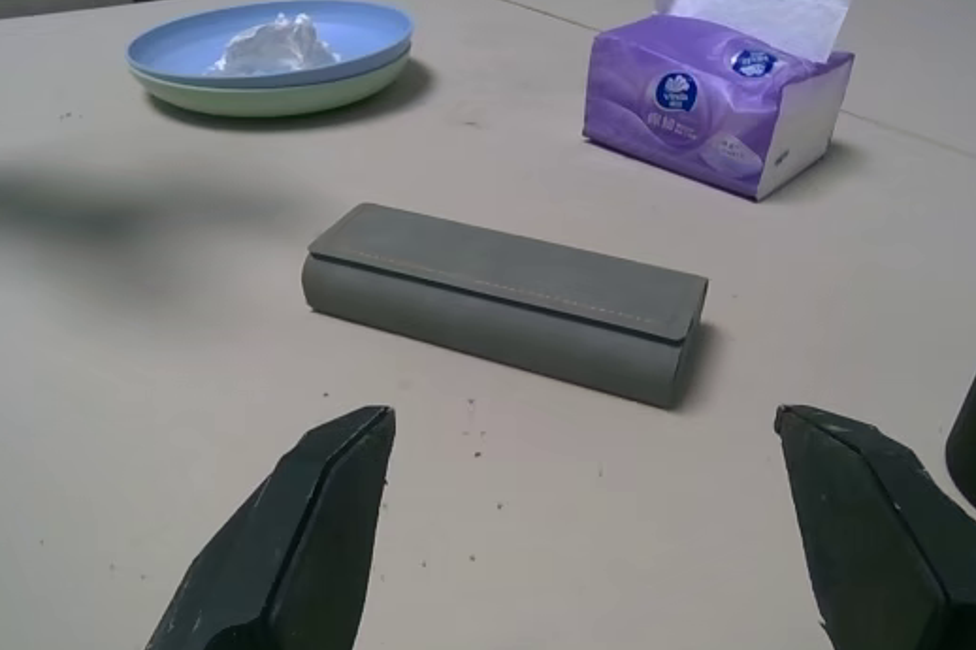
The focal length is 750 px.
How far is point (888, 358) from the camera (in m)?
0.286
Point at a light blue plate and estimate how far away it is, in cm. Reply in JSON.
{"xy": [178, 44], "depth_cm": 51.6}
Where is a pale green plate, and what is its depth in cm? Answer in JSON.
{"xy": [319, 97], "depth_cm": 44.7}
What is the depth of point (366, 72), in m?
0.453
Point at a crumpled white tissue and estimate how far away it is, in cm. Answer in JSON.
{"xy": [281, 44], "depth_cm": 44.8}
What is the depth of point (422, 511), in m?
0.218
